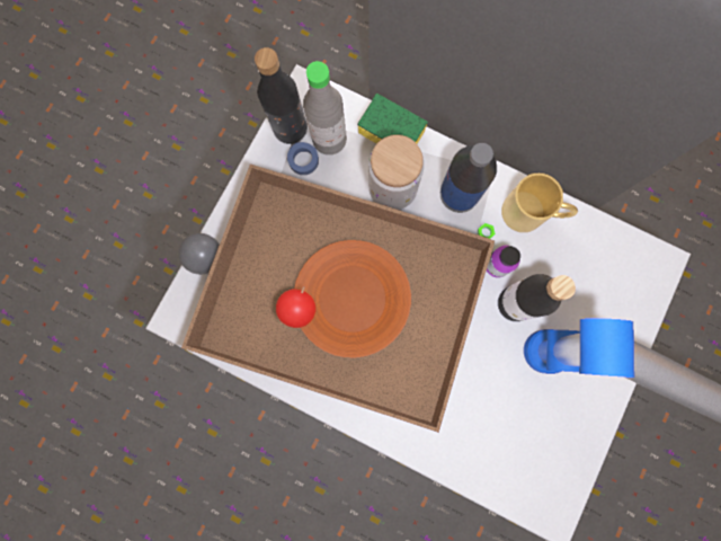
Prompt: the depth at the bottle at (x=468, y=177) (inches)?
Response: Somewhere near 31.4 in.

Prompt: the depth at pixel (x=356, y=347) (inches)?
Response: Somewhere near 35.3 in.

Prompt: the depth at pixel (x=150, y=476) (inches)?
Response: Somewhere near 64.3 in.

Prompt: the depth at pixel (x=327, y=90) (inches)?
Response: Somewhere near 30.3 in.

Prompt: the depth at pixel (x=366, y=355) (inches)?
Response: Somewhere near 35.1 in.

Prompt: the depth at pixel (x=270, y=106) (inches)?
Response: Somewhere near 32.5 in.

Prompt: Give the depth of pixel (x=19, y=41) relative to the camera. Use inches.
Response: Pixel (x=19, y=41) sits about 72.4 in away.

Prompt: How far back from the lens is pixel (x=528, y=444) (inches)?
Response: 35.0 in, roughly.

